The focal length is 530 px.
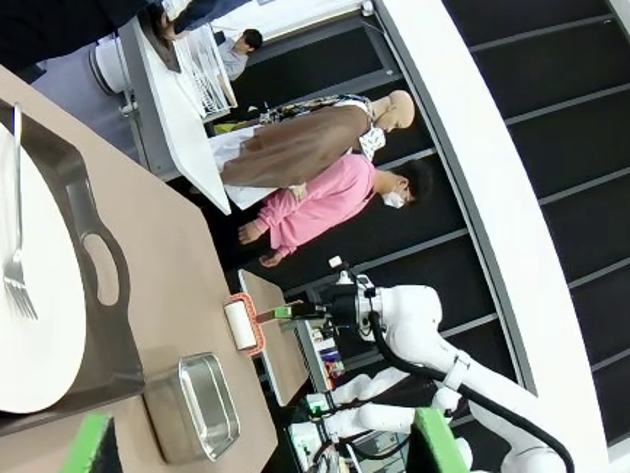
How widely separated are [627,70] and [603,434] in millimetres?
3654

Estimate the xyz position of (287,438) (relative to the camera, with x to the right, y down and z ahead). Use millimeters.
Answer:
(-99, 792, 1973)

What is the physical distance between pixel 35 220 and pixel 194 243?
2.100ft

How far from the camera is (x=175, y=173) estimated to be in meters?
1.36

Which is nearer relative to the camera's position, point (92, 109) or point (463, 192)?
point (92, 109)

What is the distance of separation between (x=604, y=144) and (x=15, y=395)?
213.91 inches

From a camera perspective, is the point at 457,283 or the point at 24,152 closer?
the point at 24,152

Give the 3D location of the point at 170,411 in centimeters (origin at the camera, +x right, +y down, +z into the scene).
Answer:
(-15.7, 19.2, 54.4)

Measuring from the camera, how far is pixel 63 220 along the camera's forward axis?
473 mm

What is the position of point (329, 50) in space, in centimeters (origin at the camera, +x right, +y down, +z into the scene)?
(17.9, -193.7, 529.2)

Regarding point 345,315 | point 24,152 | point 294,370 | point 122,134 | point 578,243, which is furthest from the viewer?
point 578,243

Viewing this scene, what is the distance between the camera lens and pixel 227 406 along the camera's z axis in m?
0.71

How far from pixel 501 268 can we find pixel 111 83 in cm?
353.0

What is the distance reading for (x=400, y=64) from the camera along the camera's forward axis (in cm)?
518.0

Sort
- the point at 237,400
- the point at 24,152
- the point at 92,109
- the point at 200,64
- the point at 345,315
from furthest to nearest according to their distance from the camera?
the point at 92,109
the point at 200,64
the point at 345,315
the point at 237,400
the point at 24,152

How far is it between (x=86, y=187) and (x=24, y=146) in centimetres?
10.3

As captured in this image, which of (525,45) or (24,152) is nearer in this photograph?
(24,152)

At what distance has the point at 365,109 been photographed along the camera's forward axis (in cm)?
228.2

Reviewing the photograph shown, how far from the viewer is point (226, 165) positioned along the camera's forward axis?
223.2 cm

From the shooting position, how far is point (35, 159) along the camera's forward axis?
1.617 feet

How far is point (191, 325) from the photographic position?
84.9cm

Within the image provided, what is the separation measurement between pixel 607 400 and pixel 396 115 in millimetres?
3603

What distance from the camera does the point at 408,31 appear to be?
5007mm
